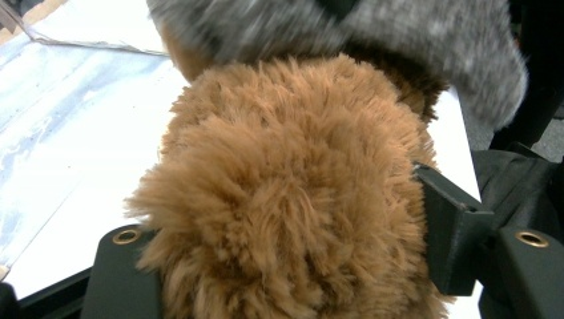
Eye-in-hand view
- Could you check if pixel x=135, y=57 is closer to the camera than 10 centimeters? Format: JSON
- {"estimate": false}
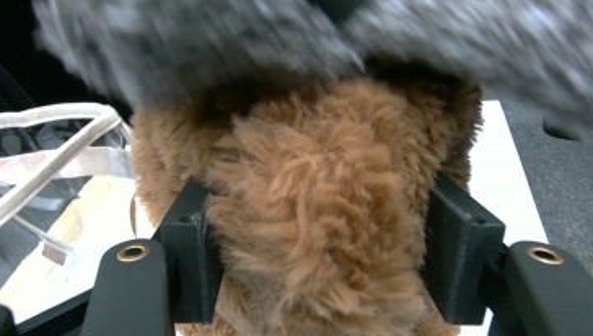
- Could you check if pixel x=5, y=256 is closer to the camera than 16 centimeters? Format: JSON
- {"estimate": false}
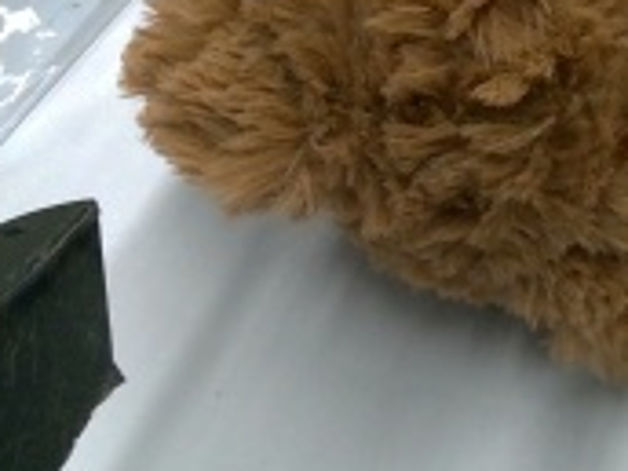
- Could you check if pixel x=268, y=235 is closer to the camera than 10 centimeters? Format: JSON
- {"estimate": false}
